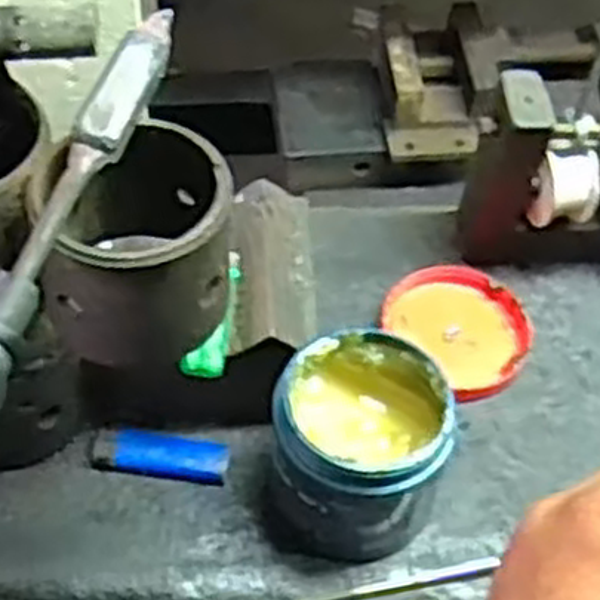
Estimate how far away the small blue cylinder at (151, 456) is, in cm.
63.3
